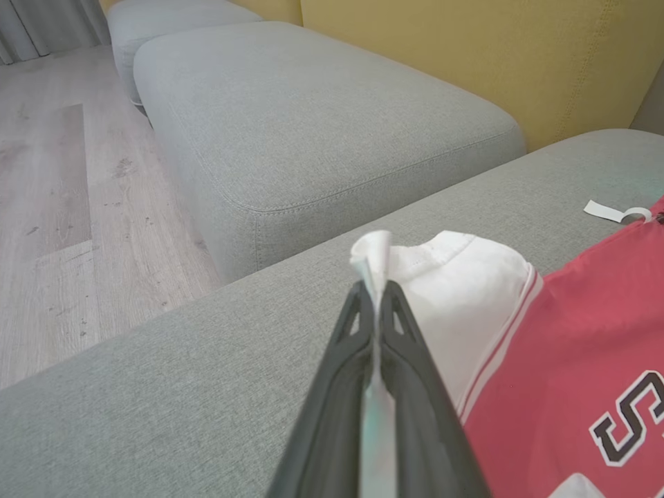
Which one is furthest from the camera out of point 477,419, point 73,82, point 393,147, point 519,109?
point 73,82

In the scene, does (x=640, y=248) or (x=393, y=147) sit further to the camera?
(x=393, y=147)

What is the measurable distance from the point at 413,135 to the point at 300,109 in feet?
0.622

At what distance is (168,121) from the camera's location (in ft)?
2.283

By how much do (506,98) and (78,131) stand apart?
163.5 cm

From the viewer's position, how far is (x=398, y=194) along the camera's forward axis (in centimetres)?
48.0

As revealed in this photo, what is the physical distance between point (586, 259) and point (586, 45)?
1.574ft

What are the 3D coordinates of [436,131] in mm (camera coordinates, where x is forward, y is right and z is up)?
(524, 165, 187)

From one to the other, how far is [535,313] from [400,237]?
0.139m

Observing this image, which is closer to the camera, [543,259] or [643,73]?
[543,259]

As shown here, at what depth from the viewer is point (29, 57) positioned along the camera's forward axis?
2549 millimetres

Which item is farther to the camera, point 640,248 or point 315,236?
point 315,236

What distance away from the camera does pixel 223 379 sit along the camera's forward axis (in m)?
0.219

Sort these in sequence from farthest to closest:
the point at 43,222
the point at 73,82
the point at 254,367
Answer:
the point at 73,82, the point at 43,222, the point at 254,367

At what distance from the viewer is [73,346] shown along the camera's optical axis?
701 millimetres

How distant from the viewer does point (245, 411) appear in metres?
0.199

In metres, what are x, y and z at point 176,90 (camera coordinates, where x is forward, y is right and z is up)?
(0.739, -0.317, 0.323)

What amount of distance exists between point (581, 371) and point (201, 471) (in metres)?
0.220

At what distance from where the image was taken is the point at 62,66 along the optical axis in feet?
7.514

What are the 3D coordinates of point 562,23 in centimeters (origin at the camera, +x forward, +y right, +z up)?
(51.2, 37.6, 37.2)

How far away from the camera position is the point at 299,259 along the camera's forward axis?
1.045ft

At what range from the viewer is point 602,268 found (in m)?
0.235

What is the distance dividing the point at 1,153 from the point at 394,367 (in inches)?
74.18
